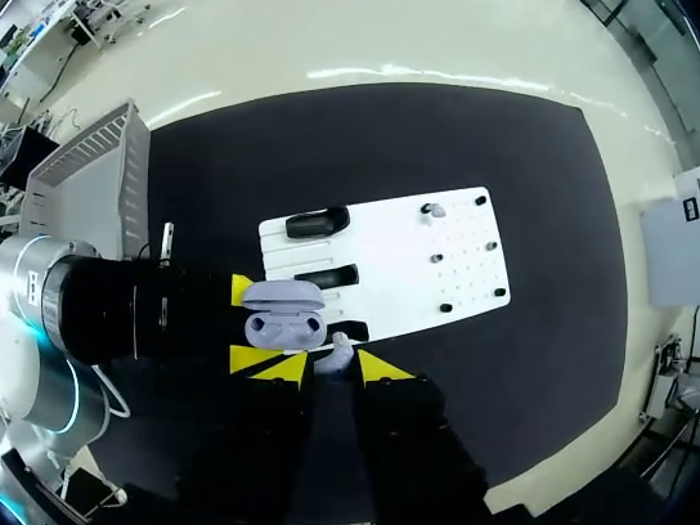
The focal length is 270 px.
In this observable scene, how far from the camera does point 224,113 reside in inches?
12.59

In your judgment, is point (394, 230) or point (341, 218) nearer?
point (341, 218)

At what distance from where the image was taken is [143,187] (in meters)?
0.292

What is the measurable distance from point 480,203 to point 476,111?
0.522ft

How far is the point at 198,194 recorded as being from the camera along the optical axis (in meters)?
0.307

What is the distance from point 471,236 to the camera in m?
0.315

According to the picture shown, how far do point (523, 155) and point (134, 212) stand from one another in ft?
1.836

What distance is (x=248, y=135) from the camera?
31.8 cm

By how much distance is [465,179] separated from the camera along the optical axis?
32.5 centimetres

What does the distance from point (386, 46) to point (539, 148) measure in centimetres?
30.4

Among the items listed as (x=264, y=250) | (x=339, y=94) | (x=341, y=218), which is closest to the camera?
(x=341, y=218)

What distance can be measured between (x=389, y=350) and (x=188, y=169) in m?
0.350

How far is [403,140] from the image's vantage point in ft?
1.071

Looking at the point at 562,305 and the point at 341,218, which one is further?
the point at 562,305

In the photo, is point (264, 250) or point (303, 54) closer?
point (264, 250)

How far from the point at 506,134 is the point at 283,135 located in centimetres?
33.1

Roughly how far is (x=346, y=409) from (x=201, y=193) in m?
0.325

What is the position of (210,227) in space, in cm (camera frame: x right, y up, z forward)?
(-17.2, 4.3, 30.4)

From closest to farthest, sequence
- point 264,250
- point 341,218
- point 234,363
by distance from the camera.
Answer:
1. point 234,363
2. point 341,218
3. point 264,250

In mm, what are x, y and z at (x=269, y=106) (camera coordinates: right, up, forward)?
(-111, 218, 323)

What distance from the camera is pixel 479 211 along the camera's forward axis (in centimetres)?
31.9

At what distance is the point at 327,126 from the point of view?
0.324 m

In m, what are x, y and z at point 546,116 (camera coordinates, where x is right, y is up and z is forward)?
(0.361, 0.263, 0.346)
